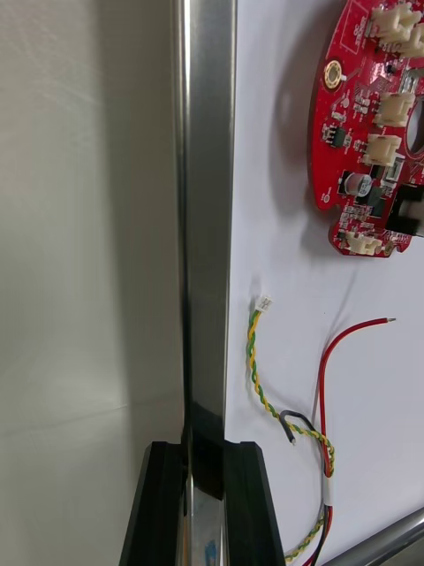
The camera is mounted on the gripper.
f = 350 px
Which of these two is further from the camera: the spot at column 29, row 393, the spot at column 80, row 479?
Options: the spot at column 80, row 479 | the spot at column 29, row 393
the spot at column 80, row 479
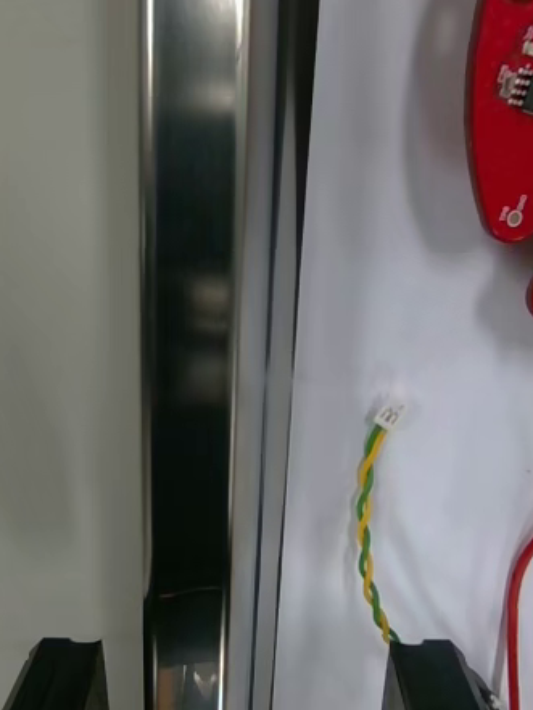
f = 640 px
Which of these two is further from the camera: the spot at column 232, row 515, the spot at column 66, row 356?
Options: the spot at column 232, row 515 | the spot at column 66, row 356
the spot at column 66, row 356
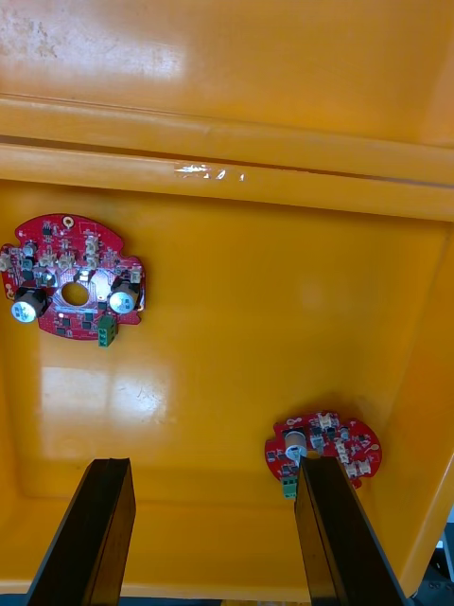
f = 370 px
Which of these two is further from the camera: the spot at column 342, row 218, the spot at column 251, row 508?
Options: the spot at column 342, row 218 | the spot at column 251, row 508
the spot at column 251, row 508
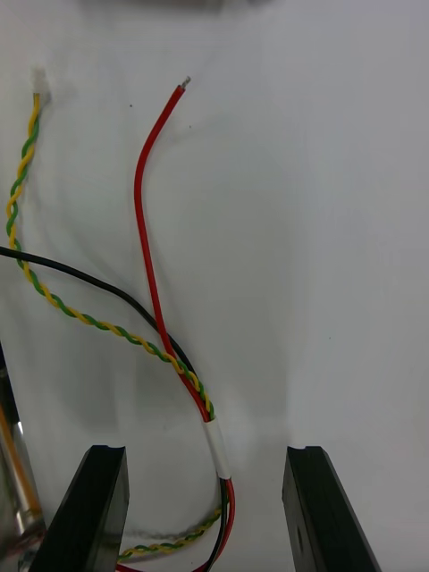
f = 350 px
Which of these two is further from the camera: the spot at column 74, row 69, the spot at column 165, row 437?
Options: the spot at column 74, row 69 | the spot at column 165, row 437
the spot at column 165, row 437
